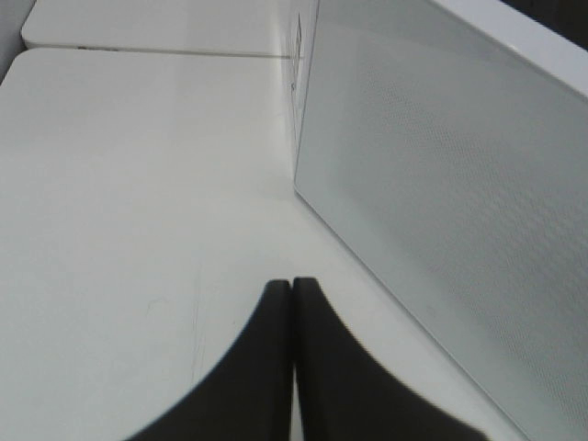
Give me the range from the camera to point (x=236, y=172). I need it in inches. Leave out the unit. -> 19.2
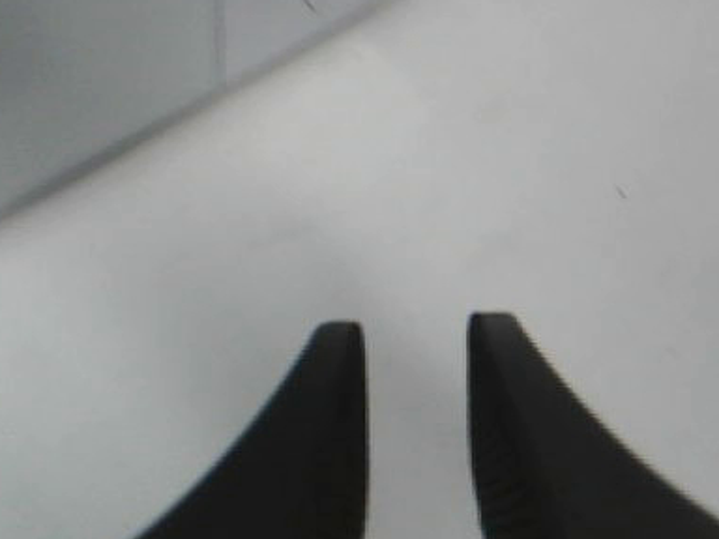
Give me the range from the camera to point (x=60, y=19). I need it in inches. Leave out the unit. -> 8.1
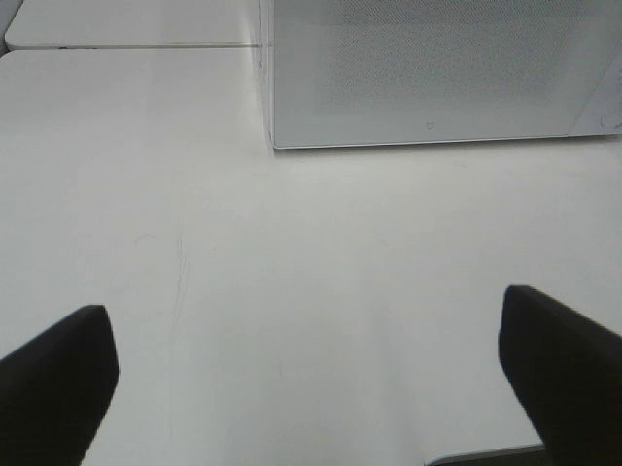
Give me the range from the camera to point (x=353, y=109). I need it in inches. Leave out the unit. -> 19.5
